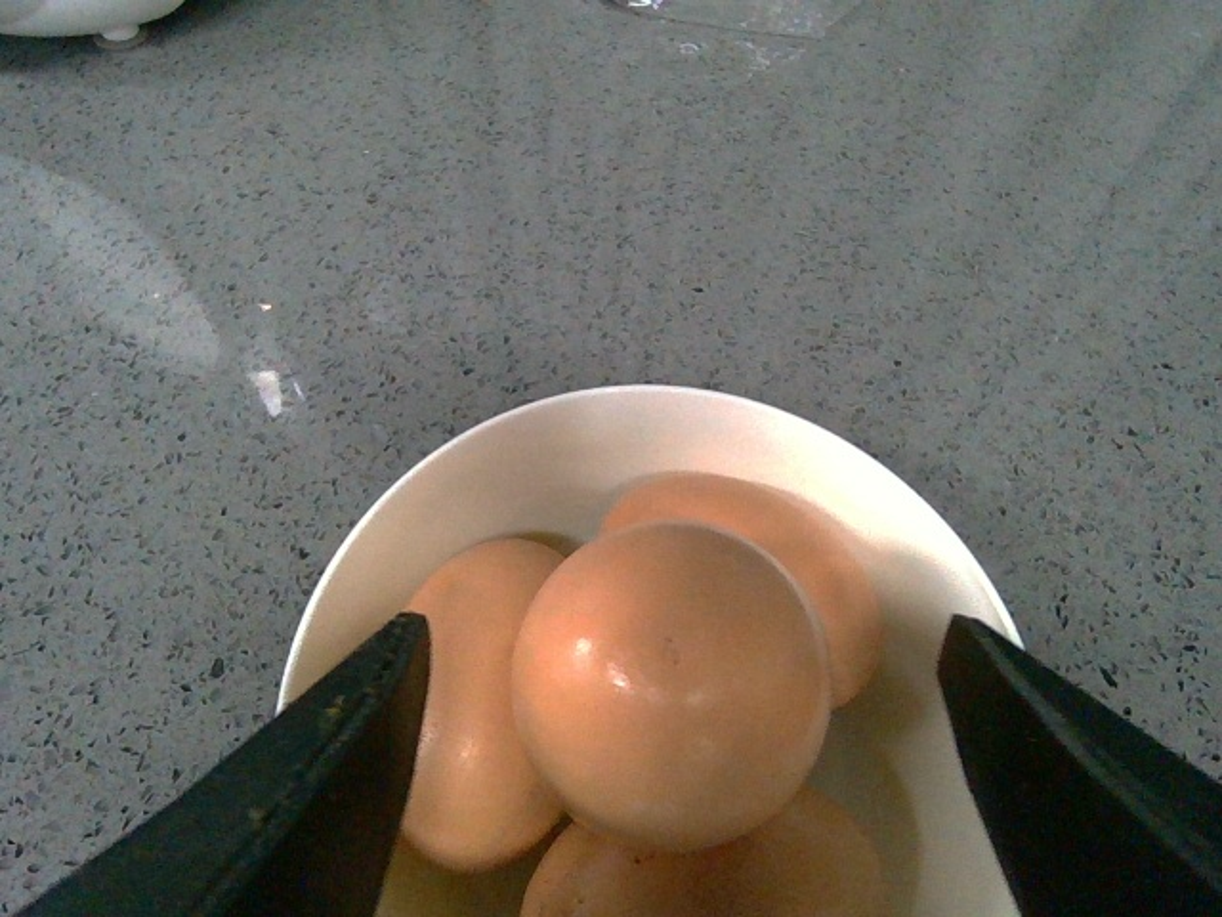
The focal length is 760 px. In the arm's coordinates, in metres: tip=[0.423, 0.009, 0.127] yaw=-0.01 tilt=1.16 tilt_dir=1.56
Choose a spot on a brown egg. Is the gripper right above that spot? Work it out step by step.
Brown egg: at (673, 688)
Going straight down, the gripper lands at: (672, 638)
Gap right in the picture ≈ -0.001 m
Gap up in the picture ≈ -0.011 m
Picture right, in the arm's axes = (cos(yaw), sin(yaw)) = (cos(-0.01), sin(-0.01)) = (1.000, -0.010)
Picture up, in the arm's axes = (-sin(yaw), cos(yaw)) = (0.010, 1.000)
Move = gap right × picture right + gap up × picture up = -0.001 × (1.000, -0.010) + (-0.011) × (0.010, 1.000) = (-0.001, -0.011) m
Goal = tip + move = (0.423, 0.009) + (-0.001, -0.011) = (0.422, -0.002) m
Length of the move = √((-0.001)² + (-0.011)²) = 0.011 m
Lined up (within 0.02 m)? 0.011 < 0.02, so yes
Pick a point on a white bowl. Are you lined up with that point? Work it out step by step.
White bowl: at (545, 467)
Going straight down, the gripper lands at: (672, 638)
Gap right in the picture ≈ -0.021 m
Gap up in the picture ≈ 0.046 m
Picture right, in the arm's axes = (cos(yaw), sin(yaw)) = (cos(-0.01), sin(-0.01)) = (1.000, -0.010)
Picture up, in the arm's axes = (-sin(yaw), cos(yaw)) = (0.010, 1.000)
Move = gap right × picture right + gap up × picture up = -0.021 × (1.000, -0.010) + 0.046 × (0.010, 1.000) = (-0.021, 0.046) m
Goal = tip + move = (0.423, 0.009) + (-0.021, 0.046) = (0.402, 0.055) m
Length of the move = √((-0.021)² + 0.046²) = 0.051 m
Lined up (within 0.02 m)? 0.051 ≥ 0.02, so no
